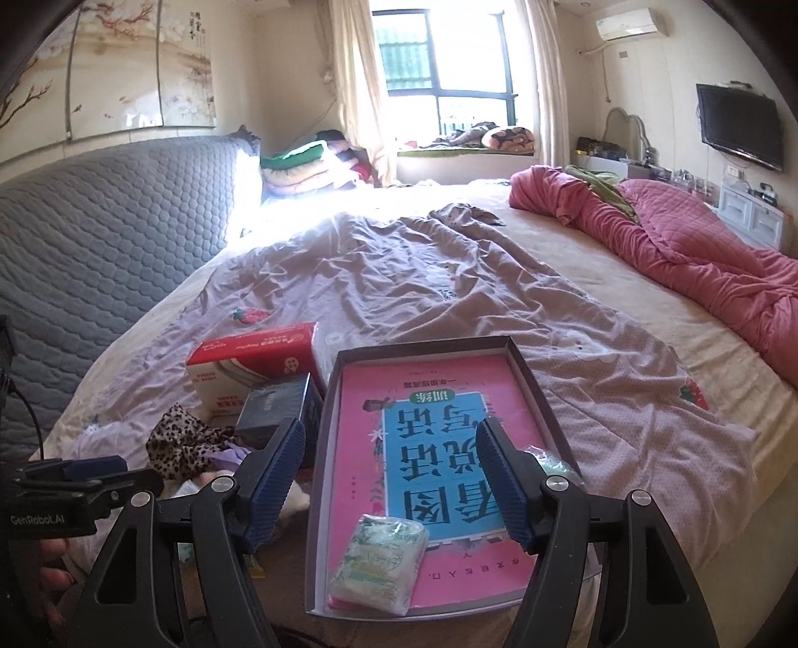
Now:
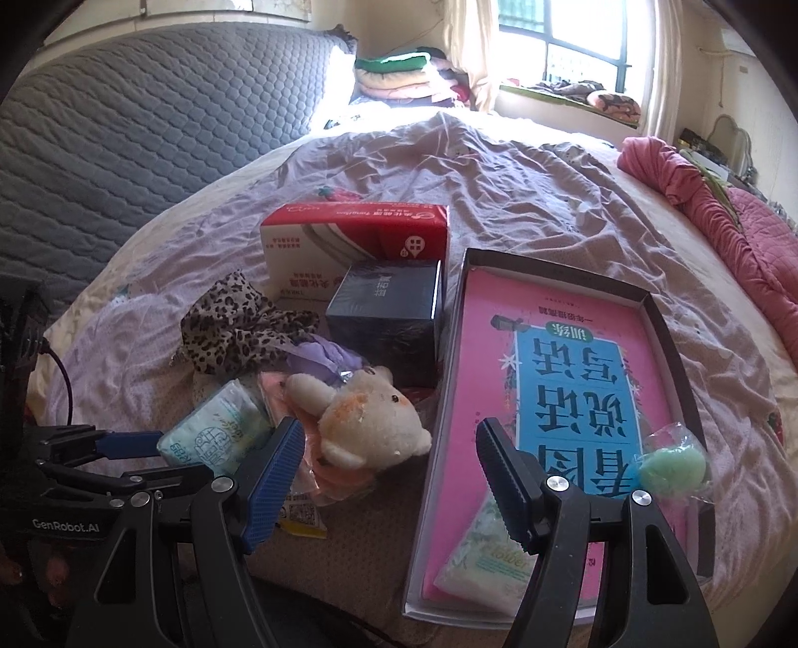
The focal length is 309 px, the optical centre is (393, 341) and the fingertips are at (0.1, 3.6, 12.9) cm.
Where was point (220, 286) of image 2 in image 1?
[166, 418]
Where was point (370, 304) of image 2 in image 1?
[262, 417]
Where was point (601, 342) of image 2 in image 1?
[463, 396]
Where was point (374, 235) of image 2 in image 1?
[262, 362]
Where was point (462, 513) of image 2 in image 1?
[339, 545]
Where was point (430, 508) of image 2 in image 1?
[318, 544]
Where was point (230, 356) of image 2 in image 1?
[183, 465]
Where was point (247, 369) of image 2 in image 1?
[196, 472]
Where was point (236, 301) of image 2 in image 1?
[179, 426]
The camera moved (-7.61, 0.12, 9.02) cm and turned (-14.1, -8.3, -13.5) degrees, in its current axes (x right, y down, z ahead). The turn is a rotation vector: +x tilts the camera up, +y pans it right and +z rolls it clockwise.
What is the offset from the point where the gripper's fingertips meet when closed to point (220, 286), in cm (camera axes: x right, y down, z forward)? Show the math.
Same point in image 1: (166, 418)
Lens distortion: too large to triangulate
Depth by eye ≈ 21.0 cm
Right of the camera ≈ -13.4 cm
Down from the camera ≈ -4.2 cm
Offset = (right, down, depth) - fingertips = (-13.4, -4.2, 21.0) - (0.1, 3.6, 12.9) = (-13.5, -7.8, 8.1) cm
Would closing now pinch that exact spot? no
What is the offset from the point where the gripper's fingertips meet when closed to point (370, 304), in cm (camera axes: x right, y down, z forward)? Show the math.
Same point in image 1: (262, 417)
Lens distortion: too large to triangulate
Depth by eye ≈ 20.4 cm
Right of the camera = (x - centre x) · depth / focal length = (370 - 393) · 20.4 / 309 = -1.5 cm
Down from the camera = (y - centre y) · depth / focal length = (304 - 341) · 20.4 / 309 = -2.4 cm
Offset = (right, down, depth) - fingertips = (-1.5, -2.4, 20.4) - (0.1, 3.6, 12.9) = (-1.6, -6.0, 7.5) cm
Would closing now pinch that exact spot? no
